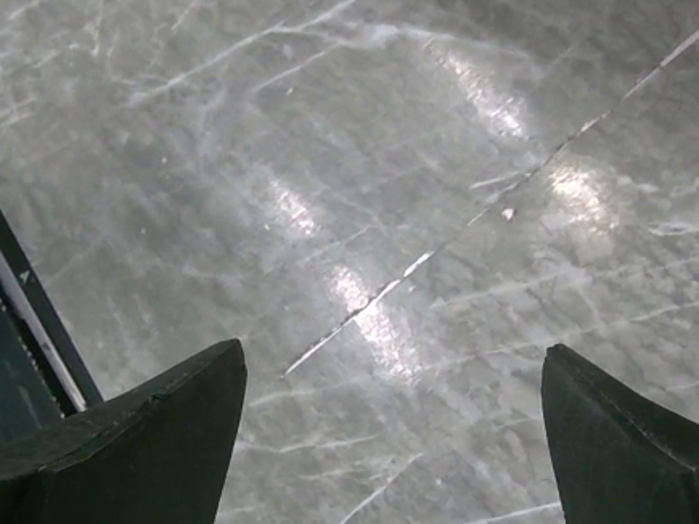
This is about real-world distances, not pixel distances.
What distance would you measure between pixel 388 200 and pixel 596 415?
0.794 feet

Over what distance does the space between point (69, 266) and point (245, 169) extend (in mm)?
135

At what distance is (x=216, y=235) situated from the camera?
0.372 m

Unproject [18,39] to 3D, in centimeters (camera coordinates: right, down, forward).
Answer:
(-22.2, -15.0, 45.0)

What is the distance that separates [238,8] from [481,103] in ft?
0.528

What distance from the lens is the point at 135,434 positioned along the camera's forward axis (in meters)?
0.096

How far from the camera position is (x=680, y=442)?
0.081 metres

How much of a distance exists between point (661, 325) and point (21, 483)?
0.879ft

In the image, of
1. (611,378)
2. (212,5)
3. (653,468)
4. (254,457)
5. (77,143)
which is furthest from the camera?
(77,143)

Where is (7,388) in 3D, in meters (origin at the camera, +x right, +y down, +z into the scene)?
(-0.216, 0.080, 0.419)

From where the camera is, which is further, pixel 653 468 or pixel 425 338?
pixel 425 338

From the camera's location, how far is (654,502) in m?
0.074

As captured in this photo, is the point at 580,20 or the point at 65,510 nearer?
the point at 65,510

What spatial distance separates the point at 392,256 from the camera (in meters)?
0.328

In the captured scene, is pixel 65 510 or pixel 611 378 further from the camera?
pixel 611 378

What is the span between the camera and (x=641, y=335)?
0.905ft

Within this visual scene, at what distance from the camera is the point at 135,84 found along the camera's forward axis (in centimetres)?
40.6

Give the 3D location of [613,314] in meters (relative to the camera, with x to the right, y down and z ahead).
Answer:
(0.122, 0.024, 0.282)

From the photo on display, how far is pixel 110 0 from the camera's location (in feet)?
1.381

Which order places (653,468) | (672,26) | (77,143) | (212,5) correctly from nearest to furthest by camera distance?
(653,468), (672,26), (212,5), (77,143)

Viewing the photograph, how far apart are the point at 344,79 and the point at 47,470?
0.986 ft

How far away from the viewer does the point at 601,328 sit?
0.929 feet

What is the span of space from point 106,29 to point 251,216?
0.546 ft
